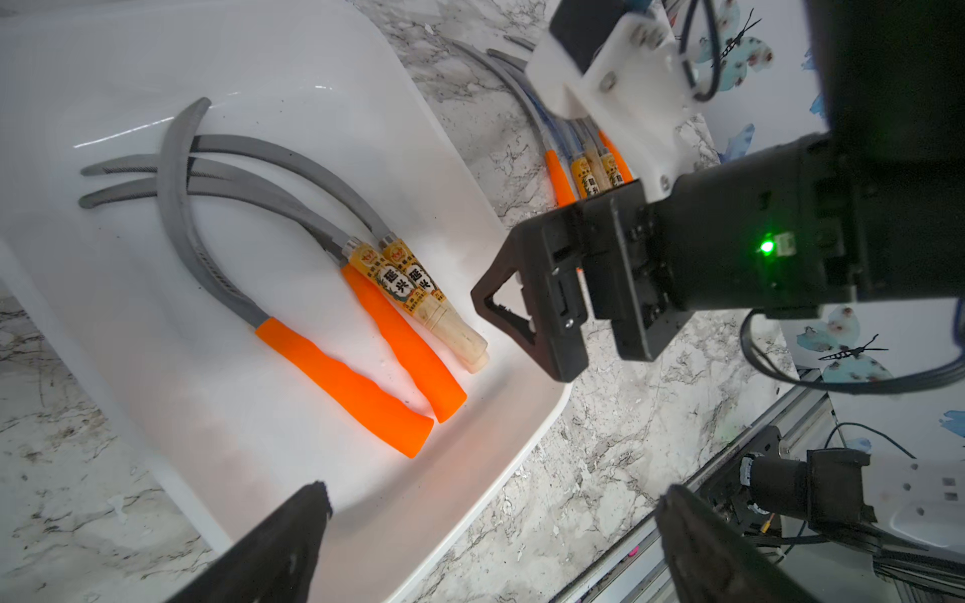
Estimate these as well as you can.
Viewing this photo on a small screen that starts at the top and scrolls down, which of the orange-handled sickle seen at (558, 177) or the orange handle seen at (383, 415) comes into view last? the orange handle
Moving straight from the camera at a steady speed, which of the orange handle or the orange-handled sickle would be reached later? the orange-handled sickle
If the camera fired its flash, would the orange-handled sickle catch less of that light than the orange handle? yes
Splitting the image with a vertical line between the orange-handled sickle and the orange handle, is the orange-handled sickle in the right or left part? right
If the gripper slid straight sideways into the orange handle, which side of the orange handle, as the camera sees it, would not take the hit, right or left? left
